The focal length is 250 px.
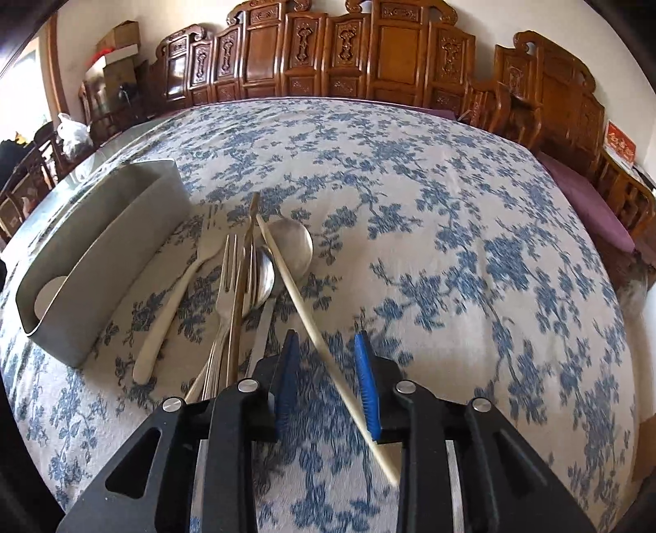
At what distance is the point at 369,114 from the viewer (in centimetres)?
41.6

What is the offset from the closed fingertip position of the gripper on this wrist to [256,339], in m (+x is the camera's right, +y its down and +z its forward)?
(-0.042, 0.000, 0.011)

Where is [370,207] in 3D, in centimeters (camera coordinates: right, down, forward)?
(3.8, -6.2, 21.7)

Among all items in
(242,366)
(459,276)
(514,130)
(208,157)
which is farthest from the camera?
(514,130)

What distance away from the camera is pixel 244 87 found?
1.05 m

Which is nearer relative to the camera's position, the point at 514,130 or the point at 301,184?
the point at 301,184

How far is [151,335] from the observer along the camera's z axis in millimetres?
131

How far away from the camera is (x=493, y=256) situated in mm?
180

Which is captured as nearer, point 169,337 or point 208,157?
point 169,337

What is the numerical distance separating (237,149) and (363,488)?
0.38m

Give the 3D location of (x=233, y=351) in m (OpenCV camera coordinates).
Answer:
(-0.051, 0.041, 0.128)

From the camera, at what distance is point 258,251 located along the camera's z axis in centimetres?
16.3

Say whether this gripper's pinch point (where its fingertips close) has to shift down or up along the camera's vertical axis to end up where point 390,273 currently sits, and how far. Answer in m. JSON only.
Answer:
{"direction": "up", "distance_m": 0.039}

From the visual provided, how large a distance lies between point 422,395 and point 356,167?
252mm

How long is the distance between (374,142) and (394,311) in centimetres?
27.1

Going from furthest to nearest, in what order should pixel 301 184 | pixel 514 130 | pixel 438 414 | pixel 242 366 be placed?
pixel 514 130, pixel 301 184, pixel 242 366, pixel 438 414

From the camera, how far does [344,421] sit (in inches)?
4.39

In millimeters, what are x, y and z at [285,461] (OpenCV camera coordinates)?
(-20, 90, 98)

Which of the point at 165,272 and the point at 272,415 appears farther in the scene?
the point at 165,272

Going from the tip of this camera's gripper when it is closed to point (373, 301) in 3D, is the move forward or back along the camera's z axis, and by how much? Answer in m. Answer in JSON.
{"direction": "forward", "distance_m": 0.026}

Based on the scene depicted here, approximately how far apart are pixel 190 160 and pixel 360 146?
0.813 ft

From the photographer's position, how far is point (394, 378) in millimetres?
86

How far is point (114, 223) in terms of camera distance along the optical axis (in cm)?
13.4

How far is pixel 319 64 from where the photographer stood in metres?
0.89

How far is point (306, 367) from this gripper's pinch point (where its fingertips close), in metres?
0.02

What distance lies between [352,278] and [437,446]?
12.5cm

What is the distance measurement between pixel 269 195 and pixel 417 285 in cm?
16.0
